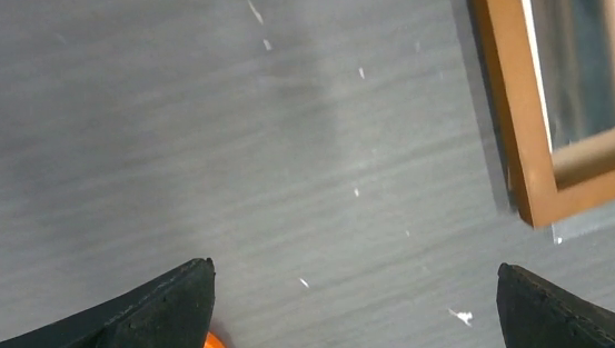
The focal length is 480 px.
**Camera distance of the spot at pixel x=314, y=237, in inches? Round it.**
12 in

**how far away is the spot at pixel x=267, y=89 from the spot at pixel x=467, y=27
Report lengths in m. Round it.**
0.12 m

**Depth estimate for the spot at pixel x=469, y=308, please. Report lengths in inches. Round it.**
13 in

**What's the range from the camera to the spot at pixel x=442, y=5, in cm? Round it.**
28 cm

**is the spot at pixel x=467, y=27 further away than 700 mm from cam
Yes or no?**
no

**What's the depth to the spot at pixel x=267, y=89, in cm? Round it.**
28 cm

